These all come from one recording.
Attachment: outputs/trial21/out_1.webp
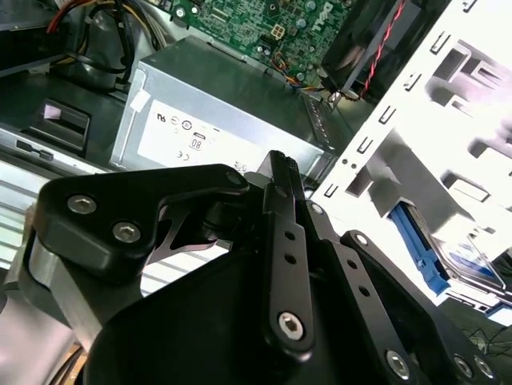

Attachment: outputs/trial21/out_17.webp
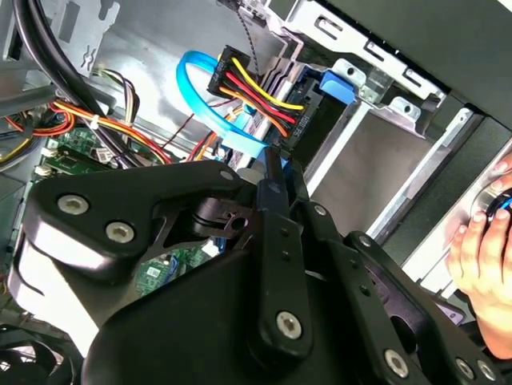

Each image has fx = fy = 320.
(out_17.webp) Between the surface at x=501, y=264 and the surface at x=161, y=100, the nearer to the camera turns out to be the surface at x=161, y=100.
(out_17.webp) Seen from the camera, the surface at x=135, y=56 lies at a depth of 283 millimetres.
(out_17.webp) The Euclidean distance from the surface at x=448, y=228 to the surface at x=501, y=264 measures 63 millimetres.
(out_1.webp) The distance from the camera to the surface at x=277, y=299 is 67 millimetres.
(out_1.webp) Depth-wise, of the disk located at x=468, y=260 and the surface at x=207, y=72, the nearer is the surface at x=207, y=72.
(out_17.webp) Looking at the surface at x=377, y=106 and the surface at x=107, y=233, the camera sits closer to the surface at x=107, y=233.
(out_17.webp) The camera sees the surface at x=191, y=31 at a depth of 276 millimetres.
